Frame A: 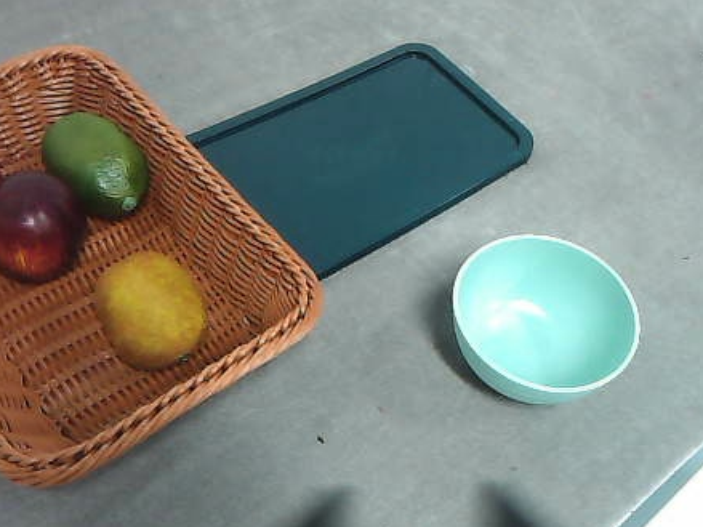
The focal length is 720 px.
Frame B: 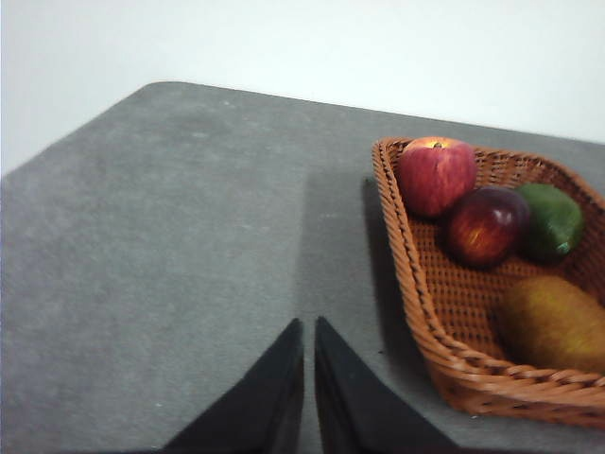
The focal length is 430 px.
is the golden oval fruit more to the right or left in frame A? Left.
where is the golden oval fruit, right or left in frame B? Right.
